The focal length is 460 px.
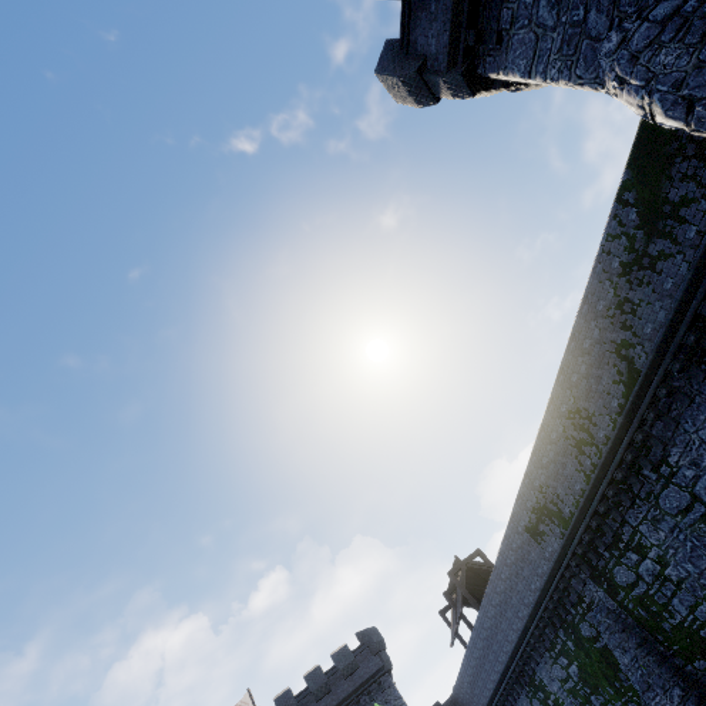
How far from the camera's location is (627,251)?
12871 mm

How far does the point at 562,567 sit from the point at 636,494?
240 inches

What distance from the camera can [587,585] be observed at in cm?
2044

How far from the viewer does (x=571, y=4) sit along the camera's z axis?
9.20 meters

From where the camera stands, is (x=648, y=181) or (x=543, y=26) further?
(x=648, y=181)

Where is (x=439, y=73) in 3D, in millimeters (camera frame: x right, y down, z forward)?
(2338, -7728, 12026)

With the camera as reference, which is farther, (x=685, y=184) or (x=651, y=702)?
(x=651, y=702)

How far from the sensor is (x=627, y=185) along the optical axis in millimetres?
12171

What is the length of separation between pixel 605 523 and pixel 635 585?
2563mm

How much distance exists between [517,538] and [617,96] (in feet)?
64.3

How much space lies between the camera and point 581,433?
1682 centimetres

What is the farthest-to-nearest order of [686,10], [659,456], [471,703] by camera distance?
[471,703] > [659,456] > [686,10]

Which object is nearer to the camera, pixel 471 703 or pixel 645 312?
pixel 645 312

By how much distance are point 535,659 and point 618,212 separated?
81.4 ft

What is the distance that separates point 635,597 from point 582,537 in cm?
268

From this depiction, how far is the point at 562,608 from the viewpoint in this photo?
22.5 metres

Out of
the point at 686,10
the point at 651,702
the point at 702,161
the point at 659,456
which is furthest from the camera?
the point at 651,702

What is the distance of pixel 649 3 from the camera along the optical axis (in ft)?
26.7

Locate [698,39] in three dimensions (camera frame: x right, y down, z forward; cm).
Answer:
(584, -536, 742)

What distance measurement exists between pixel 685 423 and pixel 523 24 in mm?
12101

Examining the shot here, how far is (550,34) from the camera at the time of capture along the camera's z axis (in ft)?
32.1

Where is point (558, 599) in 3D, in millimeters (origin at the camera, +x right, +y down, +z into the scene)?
(9517, 11351, 22055)

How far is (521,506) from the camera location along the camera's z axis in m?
21.4
